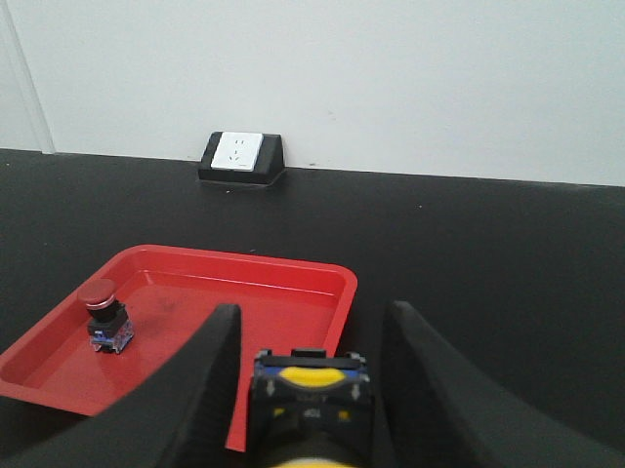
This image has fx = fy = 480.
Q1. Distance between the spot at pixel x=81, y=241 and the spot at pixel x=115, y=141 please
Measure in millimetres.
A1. Close to 383 mm.

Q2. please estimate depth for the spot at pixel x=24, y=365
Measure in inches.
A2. Estimated at 19.8 in.

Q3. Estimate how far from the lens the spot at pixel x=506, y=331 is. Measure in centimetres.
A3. It's roughly 52.7 cm from the lens.

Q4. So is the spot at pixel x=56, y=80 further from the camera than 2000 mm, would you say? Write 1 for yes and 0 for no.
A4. 0

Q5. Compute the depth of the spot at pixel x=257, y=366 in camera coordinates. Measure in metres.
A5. Somewhere near 0.115 m.

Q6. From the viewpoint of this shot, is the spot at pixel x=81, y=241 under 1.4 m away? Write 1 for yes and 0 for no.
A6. 1

